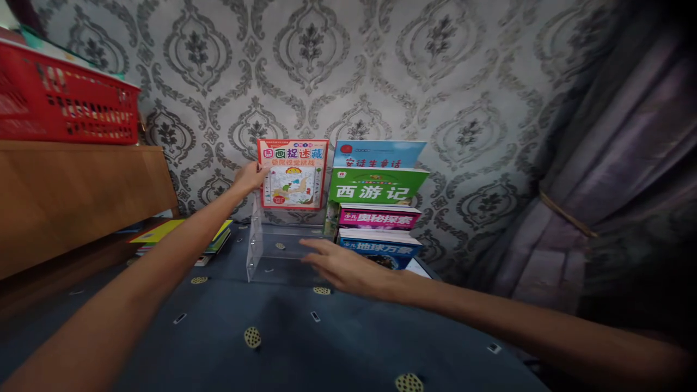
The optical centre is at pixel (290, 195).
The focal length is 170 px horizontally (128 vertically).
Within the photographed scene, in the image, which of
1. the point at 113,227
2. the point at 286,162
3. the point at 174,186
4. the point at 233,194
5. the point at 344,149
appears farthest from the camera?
the point at 174,186

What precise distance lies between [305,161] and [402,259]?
0.35m

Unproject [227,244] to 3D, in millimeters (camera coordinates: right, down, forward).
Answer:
(-219, 227, 601)

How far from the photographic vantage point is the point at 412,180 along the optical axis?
331 millimetres

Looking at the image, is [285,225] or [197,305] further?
[285,225]

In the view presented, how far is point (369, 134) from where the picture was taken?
581 millimetres

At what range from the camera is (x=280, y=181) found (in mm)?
448

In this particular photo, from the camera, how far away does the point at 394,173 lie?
0.33 meters

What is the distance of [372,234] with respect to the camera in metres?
0.35

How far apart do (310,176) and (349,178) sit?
0.11 meters

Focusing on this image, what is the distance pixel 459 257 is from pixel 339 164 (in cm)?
94.0

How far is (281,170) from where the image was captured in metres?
0.44

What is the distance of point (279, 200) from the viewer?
0.47 meters

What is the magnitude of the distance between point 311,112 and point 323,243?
0.55 m

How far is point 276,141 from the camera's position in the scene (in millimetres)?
405

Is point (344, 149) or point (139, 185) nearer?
point (344, 149)

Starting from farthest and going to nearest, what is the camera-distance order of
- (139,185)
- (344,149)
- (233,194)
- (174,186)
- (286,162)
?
(174,186), (139,185), (286,162), (344,149), (233,194)

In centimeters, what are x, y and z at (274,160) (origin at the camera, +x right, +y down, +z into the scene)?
(-3.9, -11.4, 42.6)

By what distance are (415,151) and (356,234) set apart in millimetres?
250

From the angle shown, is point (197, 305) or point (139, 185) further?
point (139, 185)

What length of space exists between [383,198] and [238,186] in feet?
0.99

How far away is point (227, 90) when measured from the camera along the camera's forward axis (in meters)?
0.56

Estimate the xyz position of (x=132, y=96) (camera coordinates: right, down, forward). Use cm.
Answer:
(-43.1, -35.8, 47.0)
